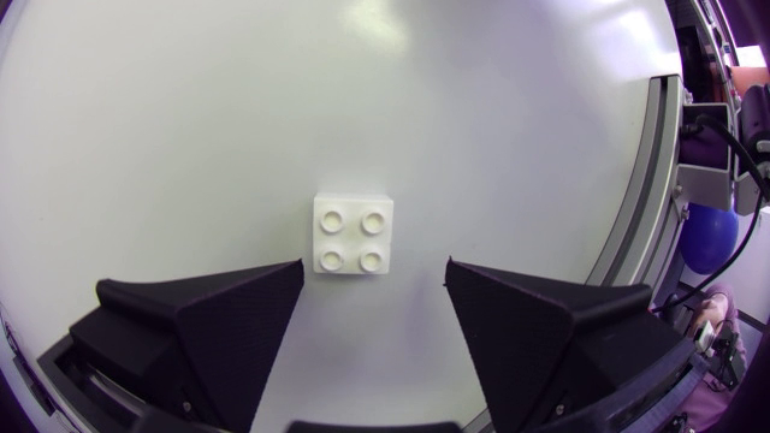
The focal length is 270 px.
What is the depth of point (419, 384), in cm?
14.6
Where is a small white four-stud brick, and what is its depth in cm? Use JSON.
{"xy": [355, 235], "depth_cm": 12.3}
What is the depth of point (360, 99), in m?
0.12
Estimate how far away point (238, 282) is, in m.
0.07
